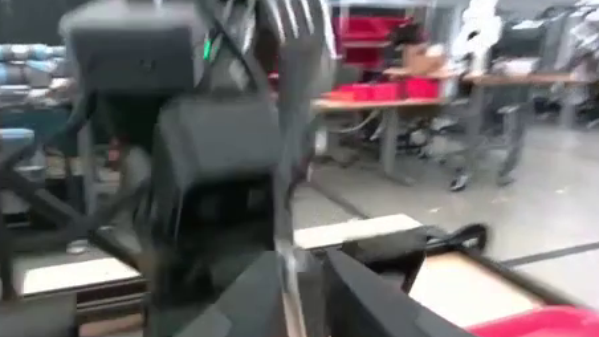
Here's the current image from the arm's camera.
So how far away from us is point (390, 133) in this picture?
Answer:
~3.24m
Could you tell me how far apart point (586, 121) and point (346, 262) really are?
Answer:
~5.08m
Looking at this photo, would you say point (586, 121) is nearer to the camera than point (341, 44)?
Answer:
no
I want to know how far point (390, 250) is from the camera.
Answer:
~0.20m
